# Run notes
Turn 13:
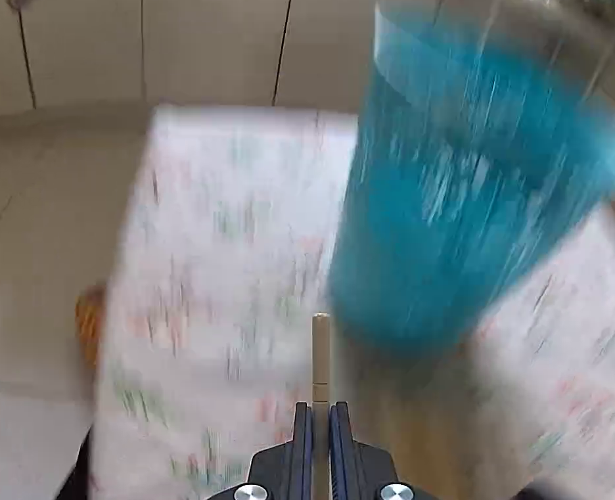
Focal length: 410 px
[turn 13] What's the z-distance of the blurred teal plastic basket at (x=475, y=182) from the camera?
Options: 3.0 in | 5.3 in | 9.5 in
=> 5.3 in
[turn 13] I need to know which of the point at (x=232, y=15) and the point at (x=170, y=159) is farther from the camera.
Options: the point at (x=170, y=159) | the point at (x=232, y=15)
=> the point at (x=232, y=15)
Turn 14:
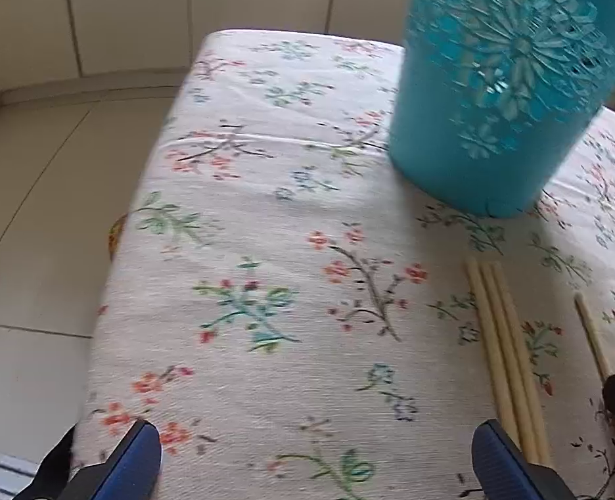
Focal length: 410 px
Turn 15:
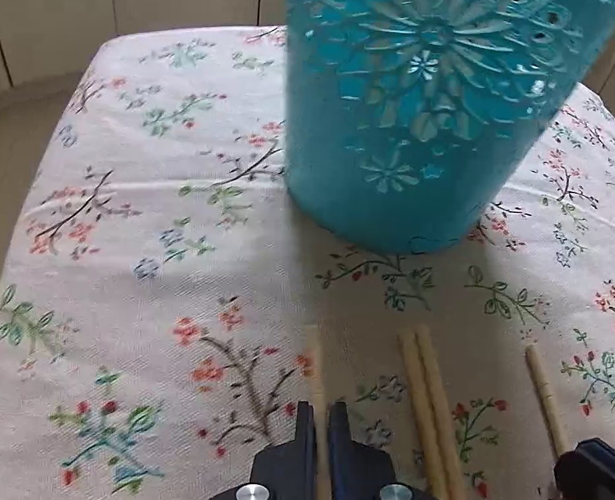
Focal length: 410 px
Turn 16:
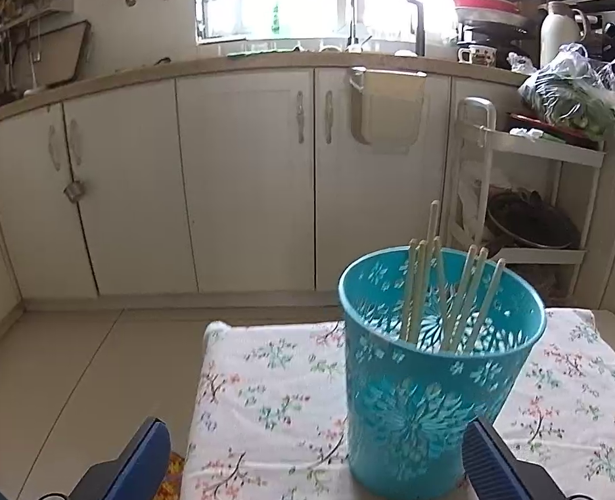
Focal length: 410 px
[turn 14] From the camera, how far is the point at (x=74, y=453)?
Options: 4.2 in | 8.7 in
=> 4.2 in
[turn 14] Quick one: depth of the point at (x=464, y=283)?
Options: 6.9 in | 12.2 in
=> 6.9 in
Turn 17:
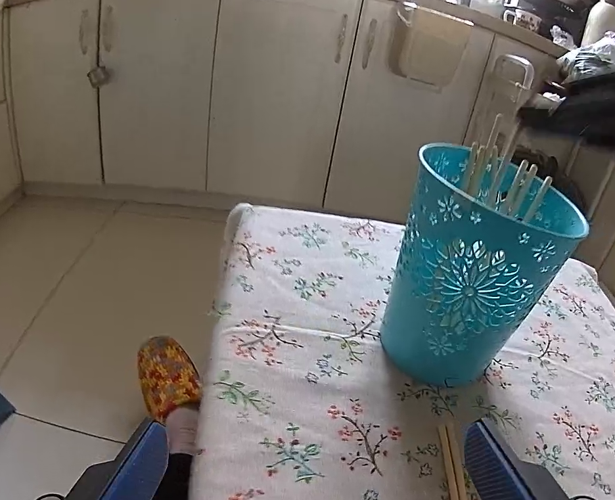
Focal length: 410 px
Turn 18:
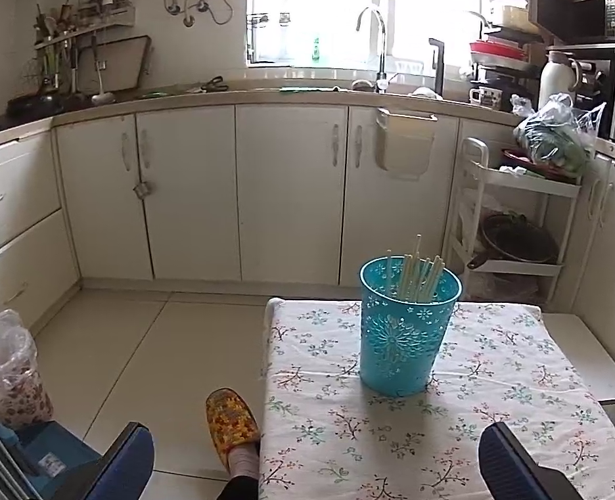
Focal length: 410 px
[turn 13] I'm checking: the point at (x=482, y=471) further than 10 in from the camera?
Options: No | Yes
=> No
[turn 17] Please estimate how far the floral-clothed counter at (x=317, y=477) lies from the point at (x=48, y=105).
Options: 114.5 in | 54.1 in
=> 54.1 in
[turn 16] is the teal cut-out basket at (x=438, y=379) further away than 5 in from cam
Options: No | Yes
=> Yes
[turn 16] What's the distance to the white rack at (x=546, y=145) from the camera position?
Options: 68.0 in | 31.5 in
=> 31.5 in
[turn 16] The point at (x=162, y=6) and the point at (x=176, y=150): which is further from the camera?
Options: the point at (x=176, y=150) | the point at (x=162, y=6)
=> the point at (x=162, y=6)
